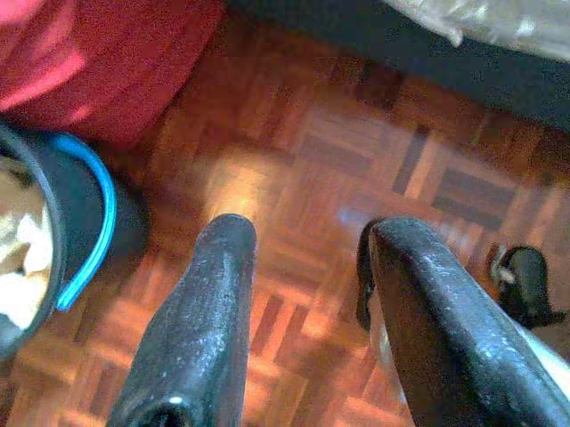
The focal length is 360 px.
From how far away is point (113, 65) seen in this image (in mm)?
463

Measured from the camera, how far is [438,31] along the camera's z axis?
391mm

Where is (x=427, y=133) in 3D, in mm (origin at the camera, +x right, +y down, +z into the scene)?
(255, -140, 624)

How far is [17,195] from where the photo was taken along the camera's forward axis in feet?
1.446

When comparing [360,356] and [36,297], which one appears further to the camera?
[360,356]

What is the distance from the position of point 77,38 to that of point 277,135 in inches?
12.80

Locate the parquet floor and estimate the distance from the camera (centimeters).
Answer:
[294, 151], 63.5 centimeters

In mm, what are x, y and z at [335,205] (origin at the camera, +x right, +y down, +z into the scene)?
(93, -15, 638)

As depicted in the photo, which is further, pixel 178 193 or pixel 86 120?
pixel 178 193

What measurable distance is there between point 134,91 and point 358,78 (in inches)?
14.49

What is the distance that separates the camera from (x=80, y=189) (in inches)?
16.92

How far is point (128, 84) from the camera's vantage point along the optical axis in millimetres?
502

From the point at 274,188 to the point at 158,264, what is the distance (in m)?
0.255

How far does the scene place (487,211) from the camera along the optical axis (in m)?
0.629

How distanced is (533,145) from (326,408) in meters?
0.607

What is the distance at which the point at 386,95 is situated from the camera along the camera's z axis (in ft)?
2.040

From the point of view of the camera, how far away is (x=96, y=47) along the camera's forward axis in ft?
1.413

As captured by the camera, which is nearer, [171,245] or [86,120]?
[86,120]
